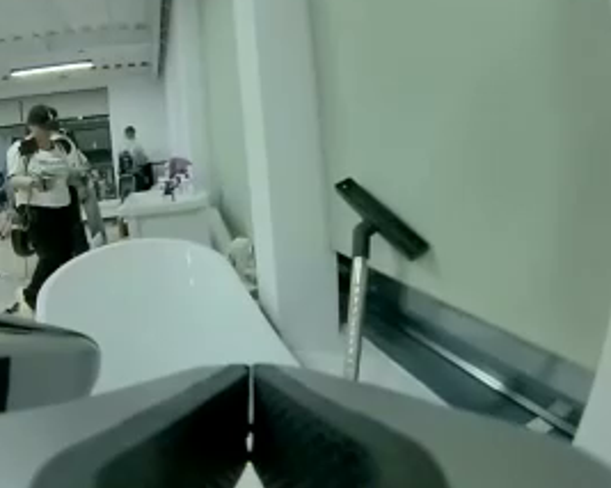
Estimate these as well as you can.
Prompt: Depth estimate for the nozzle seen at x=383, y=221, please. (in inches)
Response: It's 27.9 inches away.

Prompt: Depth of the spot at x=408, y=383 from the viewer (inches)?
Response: Depth: 34.0 inches.

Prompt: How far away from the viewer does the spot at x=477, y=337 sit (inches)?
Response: Looks like 37.0 inches.

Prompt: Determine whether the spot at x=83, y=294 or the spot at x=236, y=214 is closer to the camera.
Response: The spot at x=83, y=294.

